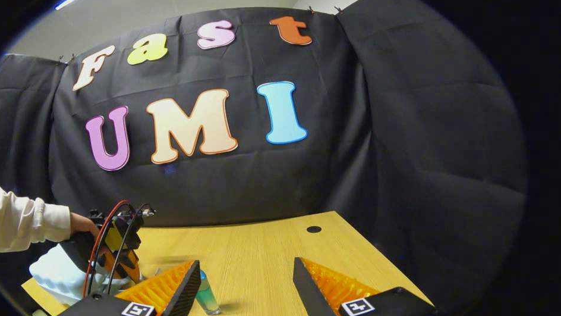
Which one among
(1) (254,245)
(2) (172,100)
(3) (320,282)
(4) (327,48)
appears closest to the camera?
(3) (320,282)

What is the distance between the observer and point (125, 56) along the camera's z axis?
630 millimetres

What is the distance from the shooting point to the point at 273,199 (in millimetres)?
788

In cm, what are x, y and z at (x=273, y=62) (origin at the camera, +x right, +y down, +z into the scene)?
(-0.9, -50.9, 78.6)

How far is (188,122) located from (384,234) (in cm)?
110.7

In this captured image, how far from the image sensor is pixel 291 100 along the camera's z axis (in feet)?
2.590

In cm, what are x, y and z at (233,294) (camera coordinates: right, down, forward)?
(-9.6, 36.8, 33.4)

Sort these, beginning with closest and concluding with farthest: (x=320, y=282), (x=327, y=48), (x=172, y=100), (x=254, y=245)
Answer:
(x=320, y=282) → (x=254, y=245) → (x=172, y=100) → (x=327, y=48)

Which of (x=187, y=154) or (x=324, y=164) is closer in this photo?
(x=187, y=154)

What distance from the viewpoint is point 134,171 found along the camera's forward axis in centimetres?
65.3

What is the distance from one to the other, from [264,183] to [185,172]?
33.4 cm

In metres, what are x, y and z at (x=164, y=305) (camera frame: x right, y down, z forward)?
(-0.056, 0.085, 0.054)

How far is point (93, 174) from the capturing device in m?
0.596

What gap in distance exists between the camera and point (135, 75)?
652 millimetres

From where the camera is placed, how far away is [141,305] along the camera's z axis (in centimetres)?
4.3

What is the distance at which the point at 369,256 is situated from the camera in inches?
17.53

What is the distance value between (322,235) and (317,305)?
23.82 inches

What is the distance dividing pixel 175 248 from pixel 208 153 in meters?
0.447

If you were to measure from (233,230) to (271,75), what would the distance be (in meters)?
0.774

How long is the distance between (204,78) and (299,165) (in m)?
0.603

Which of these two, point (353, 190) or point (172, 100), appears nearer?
point (172, 100)

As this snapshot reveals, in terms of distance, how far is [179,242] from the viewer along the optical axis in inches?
23.21
